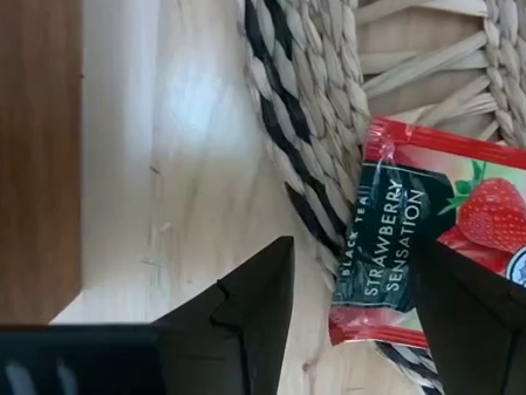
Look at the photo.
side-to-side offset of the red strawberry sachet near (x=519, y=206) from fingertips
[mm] Right by 42 mm.
